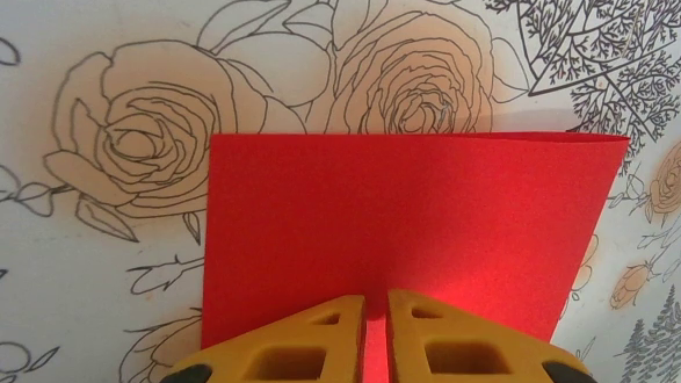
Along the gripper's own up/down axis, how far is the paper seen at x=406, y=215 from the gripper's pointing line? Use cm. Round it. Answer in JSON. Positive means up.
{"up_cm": 2}

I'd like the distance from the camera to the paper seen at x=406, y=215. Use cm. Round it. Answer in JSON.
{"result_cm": 9}

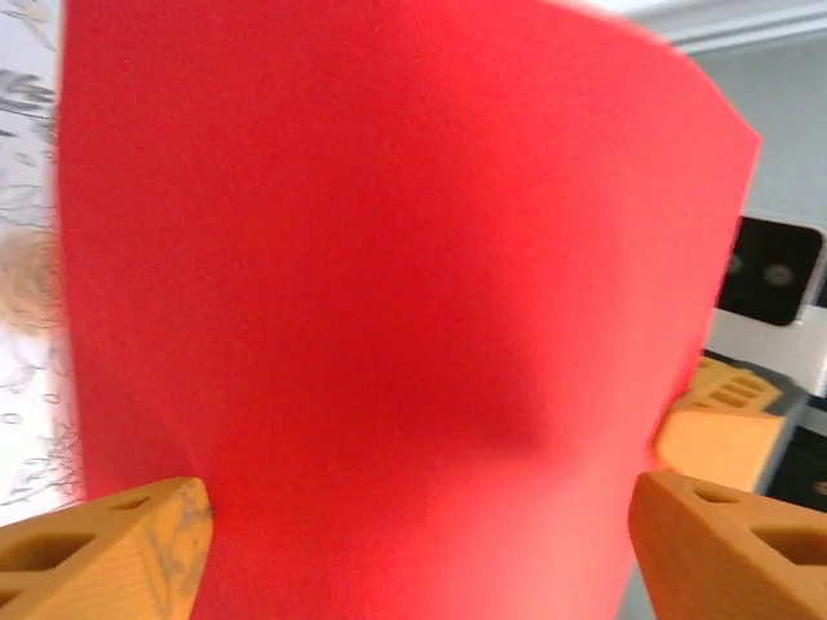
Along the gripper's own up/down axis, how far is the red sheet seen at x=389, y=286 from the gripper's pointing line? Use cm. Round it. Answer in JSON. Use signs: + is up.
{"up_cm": 4}

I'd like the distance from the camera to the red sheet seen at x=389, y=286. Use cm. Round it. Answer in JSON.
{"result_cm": 9}

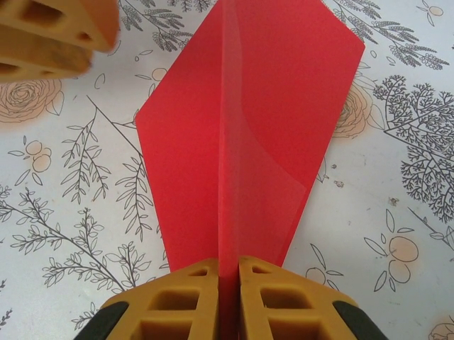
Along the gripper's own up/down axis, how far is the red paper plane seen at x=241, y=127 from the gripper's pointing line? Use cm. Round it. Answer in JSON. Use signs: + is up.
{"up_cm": 3}

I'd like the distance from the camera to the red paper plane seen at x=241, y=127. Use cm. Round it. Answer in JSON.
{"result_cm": 13}

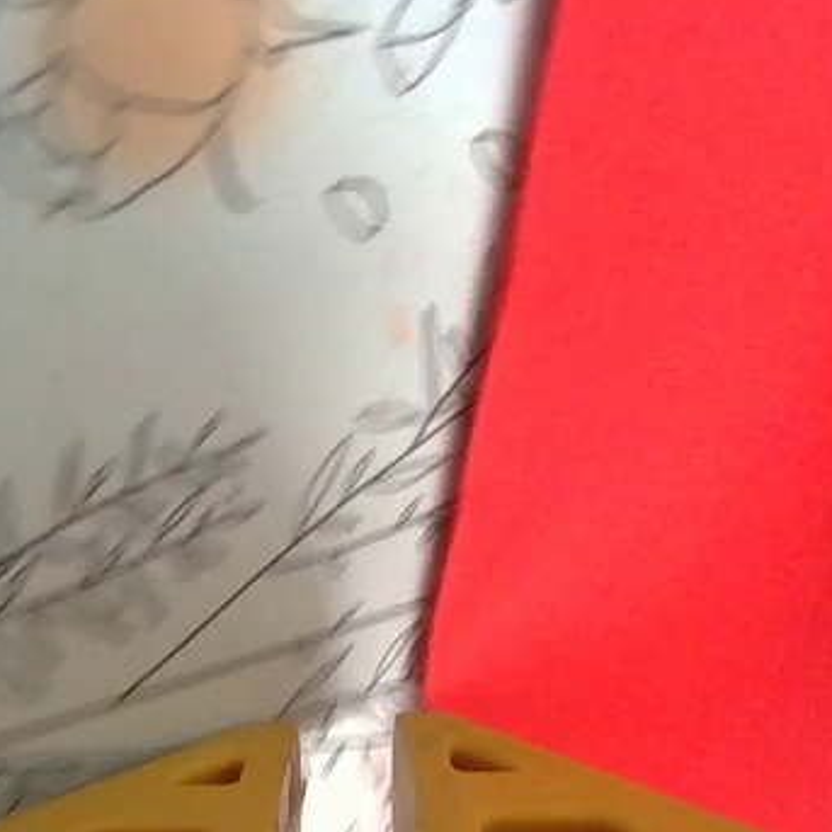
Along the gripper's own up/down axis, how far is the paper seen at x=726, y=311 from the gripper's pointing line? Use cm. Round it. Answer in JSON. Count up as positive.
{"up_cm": 3}

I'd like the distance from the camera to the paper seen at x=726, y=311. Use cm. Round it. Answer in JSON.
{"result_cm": 11}

